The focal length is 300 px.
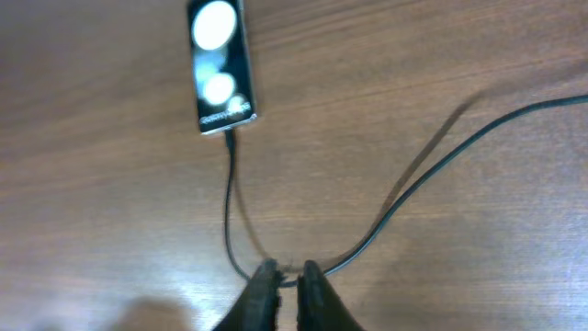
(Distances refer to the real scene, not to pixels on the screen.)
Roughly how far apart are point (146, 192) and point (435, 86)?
323 millimetres

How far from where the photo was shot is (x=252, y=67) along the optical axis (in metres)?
0.314

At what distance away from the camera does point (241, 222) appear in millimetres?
298

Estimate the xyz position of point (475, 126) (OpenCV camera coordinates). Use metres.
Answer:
(0.143, -0.030, 0.230)

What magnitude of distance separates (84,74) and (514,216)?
0.533 metres

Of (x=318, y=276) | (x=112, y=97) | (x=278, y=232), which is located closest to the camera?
(x=318, y=276)

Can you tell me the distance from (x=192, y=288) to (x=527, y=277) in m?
0.293

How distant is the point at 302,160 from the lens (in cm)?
28.1

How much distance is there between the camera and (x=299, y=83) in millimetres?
292

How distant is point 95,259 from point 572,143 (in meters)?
0.490

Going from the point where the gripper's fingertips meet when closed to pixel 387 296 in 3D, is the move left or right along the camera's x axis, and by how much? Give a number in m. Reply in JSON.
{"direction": "right", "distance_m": 0.078}

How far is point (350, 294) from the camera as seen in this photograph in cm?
25.0

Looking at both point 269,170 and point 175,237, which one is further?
point 175,237

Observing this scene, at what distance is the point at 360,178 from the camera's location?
0.849 feet

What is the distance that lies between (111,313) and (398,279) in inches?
12.97

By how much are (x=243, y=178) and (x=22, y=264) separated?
38.1 centimetres

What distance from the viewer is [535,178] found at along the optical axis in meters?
0.212

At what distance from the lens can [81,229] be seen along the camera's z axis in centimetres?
38.6

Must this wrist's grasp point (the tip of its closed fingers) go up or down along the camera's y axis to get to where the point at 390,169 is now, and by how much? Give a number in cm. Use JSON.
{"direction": "up", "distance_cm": 3.0}

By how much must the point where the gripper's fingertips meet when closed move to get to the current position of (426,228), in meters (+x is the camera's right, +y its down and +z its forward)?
(0.107, 0.016, 0.140)

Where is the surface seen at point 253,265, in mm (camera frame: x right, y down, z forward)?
(-37, 97, 287)

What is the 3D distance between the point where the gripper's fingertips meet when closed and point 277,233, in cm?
19.0

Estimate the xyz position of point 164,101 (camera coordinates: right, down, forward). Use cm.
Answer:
(-15.2, -7.5, 35.6)

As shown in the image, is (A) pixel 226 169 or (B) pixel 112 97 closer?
(A) pixel 226 169

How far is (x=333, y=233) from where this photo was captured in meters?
0.262

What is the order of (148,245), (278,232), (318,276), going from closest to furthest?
(318,276) → (278,232) → (148,245)

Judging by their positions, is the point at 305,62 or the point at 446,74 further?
the point at 305,62
